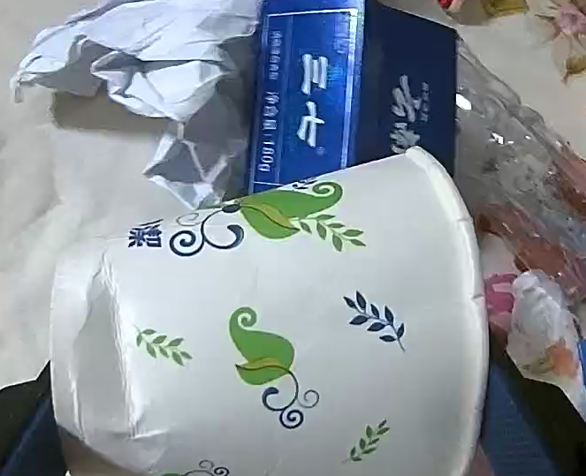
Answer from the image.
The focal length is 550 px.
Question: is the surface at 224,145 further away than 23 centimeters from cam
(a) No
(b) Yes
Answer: a

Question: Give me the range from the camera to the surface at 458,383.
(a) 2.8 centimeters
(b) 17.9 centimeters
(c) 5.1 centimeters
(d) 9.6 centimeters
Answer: d

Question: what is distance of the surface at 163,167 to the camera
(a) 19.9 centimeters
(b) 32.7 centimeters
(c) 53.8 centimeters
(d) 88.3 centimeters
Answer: a

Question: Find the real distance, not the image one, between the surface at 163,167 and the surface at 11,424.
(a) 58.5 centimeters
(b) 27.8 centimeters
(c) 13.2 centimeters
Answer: c

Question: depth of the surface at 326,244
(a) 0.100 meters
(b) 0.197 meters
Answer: a

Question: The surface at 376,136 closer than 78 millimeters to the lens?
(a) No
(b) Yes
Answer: a

